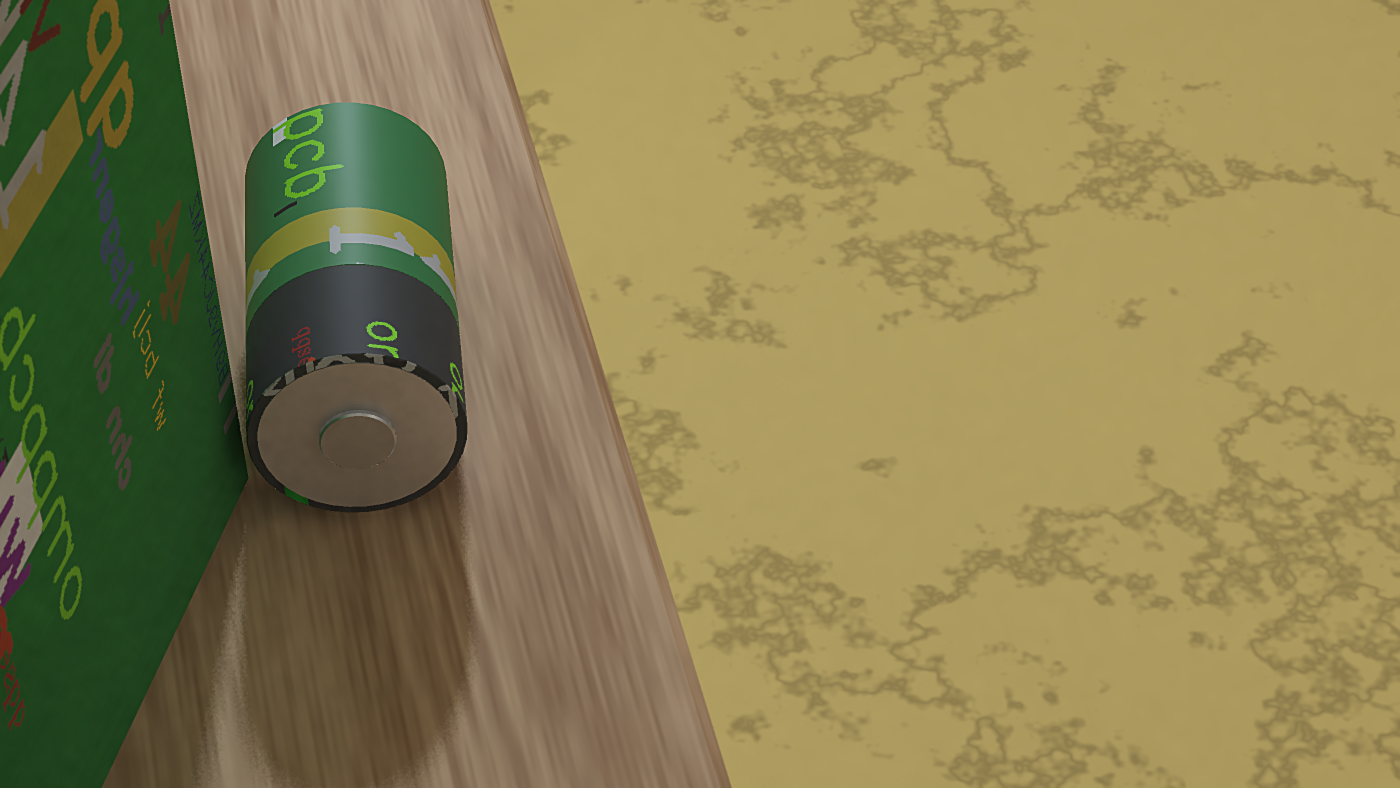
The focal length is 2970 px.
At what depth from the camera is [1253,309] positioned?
164.3 centimetres

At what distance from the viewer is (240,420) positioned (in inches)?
18.55

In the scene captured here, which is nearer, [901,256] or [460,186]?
[460,186]

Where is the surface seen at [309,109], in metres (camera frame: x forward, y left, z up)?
(0.477, 0.063, 0.046)

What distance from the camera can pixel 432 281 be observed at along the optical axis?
1.491ft

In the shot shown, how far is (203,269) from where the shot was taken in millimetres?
427

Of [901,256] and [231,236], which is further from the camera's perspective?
[901,256]

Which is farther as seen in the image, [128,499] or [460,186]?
[460,186]

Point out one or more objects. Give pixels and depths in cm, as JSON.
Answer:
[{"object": "battery", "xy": [351, 311], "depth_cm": 44.0}]

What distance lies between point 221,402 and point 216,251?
0.065m

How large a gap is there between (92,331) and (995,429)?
1.211m

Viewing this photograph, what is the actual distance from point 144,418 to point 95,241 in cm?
3.6

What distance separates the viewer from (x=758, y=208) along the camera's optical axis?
1712 millimetres

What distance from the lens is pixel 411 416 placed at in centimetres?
44.3

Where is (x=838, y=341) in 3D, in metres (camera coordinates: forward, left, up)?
(1.628, -0.076, 0.029)

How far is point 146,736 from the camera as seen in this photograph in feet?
1.390

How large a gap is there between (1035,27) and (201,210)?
4.773 ft

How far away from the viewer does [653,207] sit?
1.714 m
